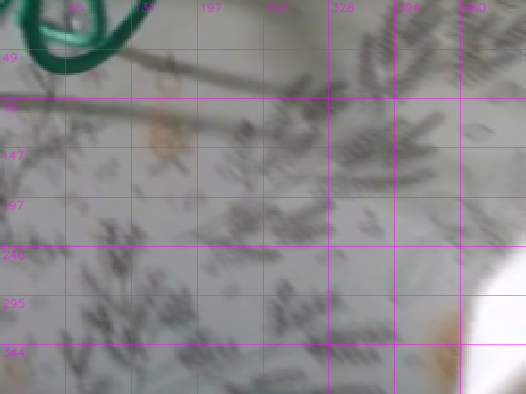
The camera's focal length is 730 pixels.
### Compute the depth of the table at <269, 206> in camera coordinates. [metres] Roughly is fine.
0.18

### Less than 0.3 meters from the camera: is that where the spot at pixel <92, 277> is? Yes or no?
yes

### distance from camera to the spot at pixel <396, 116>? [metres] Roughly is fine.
0.16

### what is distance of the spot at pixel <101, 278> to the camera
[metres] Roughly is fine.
0.20

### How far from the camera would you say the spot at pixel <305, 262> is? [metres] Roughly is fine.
0.18

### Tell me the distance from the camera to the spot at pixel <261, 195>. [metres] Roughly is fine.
0.18

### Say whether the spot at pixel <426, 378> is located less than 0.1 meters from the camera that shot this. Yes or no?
no

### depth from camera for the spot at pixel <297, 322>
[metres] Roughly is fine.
0.19

